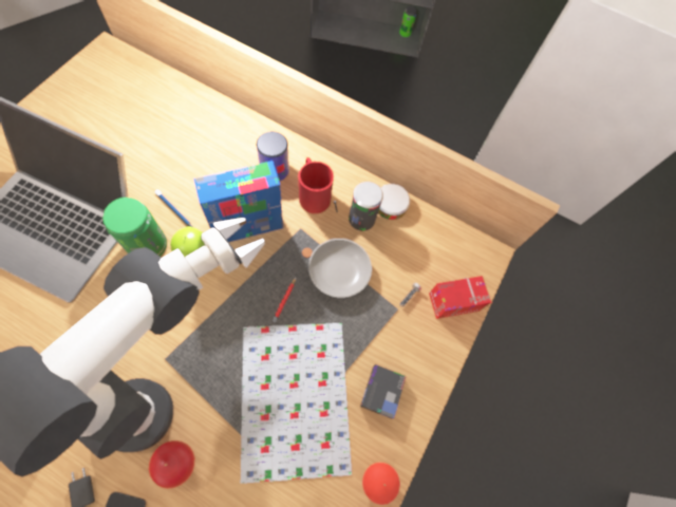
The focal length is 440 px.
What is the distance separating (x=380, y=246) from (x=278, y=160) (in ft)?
1.023

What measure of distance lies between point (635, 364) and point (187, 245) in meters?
1.872

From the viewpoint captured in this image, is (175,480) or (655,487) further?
(655,487)

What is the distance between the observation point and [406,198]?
1059 mm

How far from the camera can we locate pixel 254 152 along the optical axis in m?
1.119

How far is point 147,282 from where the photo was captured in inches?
27.07

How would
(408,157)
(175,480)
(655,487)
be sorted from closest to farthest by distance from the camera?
(175,480) → (408,157) → (655,487)

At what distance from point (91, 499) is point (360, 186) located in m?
0.784

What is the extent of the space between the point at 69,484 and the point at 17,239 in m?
0.530

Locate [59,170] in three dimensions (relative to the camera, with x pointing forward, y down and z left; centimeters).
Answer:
(97.0, -18.3, 61.5)

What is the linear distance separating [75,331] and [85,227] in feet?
1.602

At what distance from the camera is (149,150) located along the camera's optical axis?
109.7 cm

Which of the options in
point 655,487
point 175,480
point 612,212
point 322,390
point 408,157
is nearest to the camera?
point 175,480

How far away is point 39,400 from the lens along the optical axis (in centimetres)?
48.5

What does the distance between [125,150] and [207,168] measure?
210 mm

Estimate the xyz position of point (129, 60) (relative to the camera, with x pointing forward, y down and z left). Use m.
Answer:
(1.206, -0.530, 0.573)

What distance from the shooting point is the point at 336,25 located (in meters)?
2.481

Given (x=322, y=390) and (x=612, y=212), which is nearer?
(x=322, y=390)

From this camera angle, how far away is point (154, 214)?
102.9 centimetres

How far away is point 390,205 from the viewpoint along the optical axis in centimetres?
104.8

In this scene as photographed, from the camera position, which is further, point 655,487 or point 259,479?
point 655,487

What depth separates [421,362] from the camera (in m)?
0.940

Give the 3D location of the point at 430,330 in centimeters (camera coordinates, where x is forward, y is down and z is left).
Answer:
(97.0, 16.9, -20.4)
